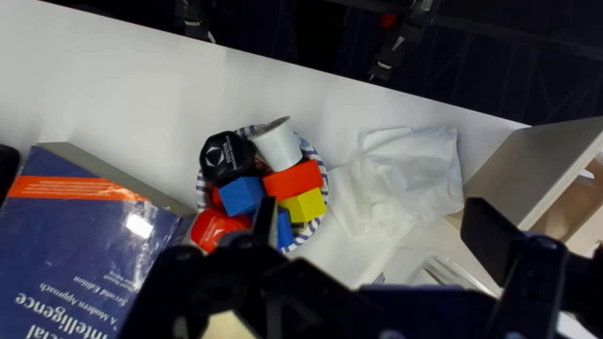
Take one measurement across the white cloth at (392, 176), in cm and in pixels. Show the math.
Physical size ~ 12.8 cm
Endpoints: (387, 130), (400, 235)
Size in the image = sqrt((400 - 387)**2 + (235 - 130)**2) = 106 px
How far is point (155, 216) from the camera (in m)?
0.382
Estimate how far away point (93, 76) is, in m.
0.421
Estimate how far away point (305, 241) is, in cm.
43.1
